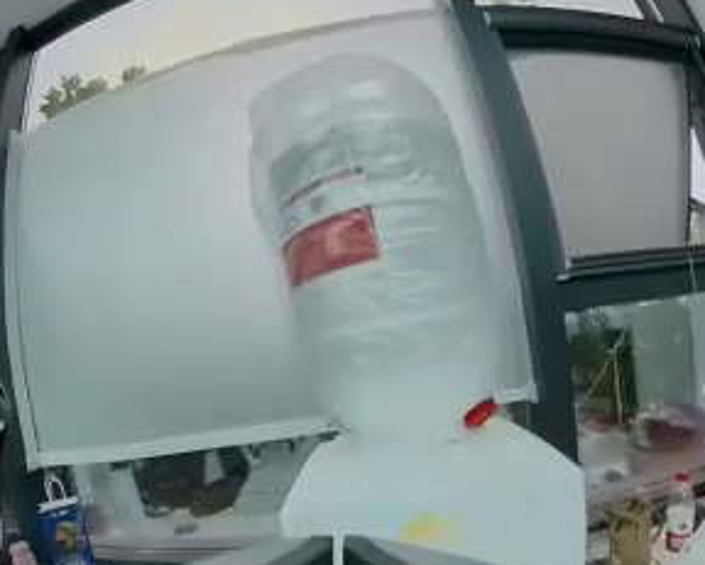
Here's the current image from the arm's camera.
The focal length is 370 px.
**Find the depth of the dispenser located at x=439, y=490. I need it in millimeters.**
The dispenser located at x=439, y=490 sits about 294 millimeters away.

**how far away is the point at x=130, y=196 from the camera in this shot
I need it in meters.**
Depth: 1.074 meters.

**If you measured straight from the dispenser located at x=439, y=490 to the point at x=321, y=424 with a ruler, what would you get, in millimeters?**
Looks like 686 millimeters.

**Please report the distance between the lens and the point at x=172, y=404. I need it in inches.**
38.3 inches, roughly.

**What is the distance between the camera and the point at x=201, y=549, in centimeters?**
Depth: 89.0 centimeters.

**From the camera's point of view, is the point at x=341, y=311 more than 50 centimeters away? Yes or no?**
no

